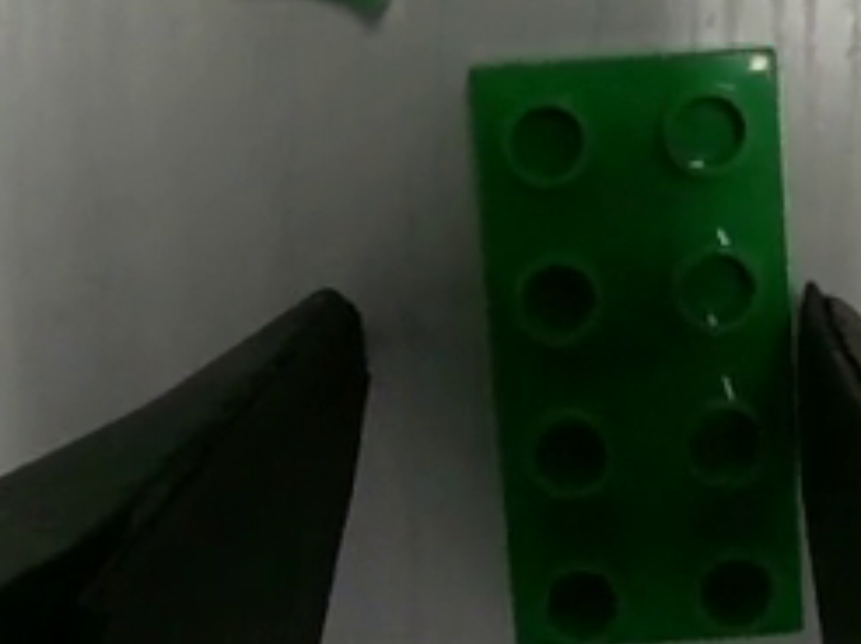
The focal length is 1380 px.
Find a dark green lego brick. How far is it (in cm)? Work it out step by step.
Position in the image: (628, 173)
Endpoints: (622, 61), (659, 641)
Size in pixels = √((659 - 622)² + (641 - 61)²) = 581 px
True size ≈ 6.3 cm
Distance from the camera = focal length × true size / size in pixels = 1380 × 6.3 / 581 = 15.0 cm
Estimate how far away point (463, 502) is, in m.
0.154
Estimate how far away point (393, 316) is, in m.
0.151
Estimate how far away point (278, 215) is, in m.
0.149
